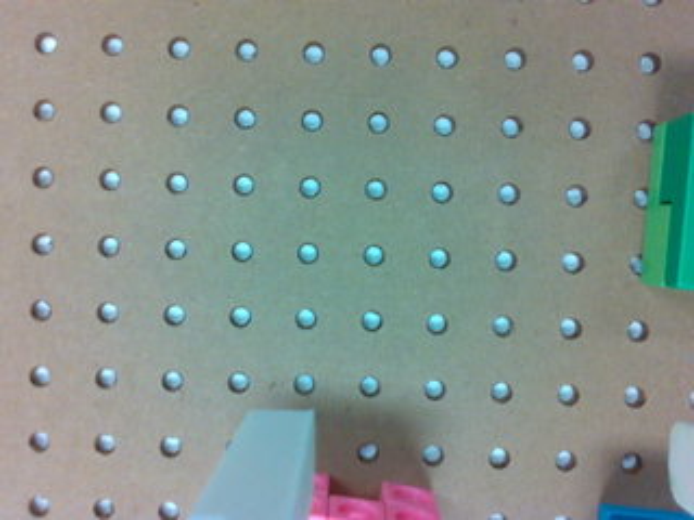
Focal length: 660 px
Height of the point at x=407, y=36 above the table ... 0.0 inches.
